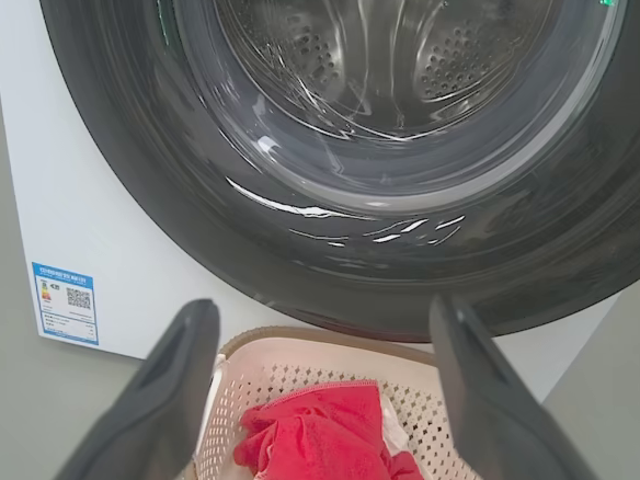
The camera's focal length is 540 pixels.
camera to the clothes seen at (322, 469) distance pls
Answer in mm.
Close to 401 mm.
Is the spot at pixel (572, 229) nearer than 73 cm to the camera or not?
yep
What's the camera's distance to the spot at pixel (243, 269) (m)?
The camera is 0.47 m from the spot at pixel (243, 269).
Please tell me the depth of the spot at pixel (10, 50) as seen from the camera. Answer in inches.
Estimated at 17 in.
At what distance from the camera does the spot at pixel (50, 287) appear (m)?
0.57 m.
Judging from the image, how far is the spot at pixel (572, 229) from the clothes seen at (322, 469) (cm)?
roughly 26 cm
